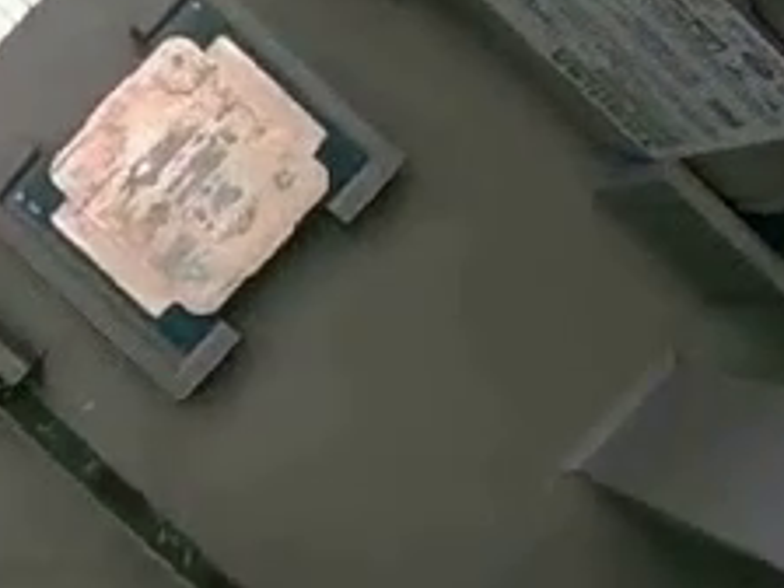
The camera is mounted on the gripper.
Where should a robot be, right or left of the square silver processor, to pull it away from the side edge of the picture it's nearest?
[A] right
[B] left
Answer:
A
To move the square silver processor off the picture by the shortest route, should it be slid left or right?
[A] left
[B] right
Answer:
A
